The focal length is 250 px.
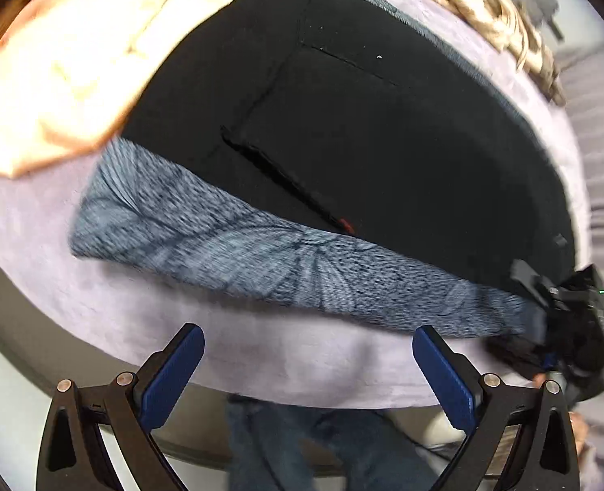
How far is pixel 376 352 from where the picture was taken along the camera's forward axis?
5.42 inches

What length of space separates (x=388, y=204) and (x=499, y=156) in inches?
7.01

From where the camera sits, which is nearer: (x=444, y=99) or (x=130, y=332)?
(x=130, y=332)

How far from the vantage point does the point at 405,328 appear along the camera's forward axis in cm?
14.0

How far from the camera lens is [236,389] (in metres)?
0.126

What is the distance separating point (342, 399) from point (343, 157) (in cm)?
14.8

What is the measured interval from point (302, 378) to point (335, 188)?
109mm

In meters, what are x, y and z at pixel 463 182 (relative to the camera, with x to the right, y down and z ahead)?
(0.124, -0.049, 0.159)

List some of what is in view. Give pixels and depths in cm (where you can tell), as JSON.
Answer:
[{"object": "braided cushion", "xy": [504, 20]}, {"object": "lilac bedspread", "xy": [264, 362], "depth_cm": 12.5}, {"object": "grey-blue patterned band", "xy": [232, 244]}, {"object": "pants", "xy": [366, 151], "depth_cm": 13.2}, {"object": "cream cloth", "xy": [61, 77]}]

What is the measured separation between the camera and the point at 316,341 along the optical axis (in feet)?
0.424

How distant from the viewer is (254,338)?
0.401 ft

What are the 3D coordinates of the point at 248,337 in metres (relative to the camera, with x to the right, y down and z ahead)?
(-0.028, 0.048, 0.122)

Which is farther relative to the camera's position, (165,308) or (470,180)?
(470,180)

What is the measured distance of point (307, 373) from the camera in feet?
0.430

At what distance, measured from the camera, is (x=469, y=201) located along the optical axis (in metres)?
0.160

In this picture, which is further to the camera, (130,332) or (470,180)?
(470,180)

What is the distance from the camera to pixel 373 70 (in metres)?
0.144

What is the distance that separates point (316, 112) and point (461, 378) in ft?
0.465
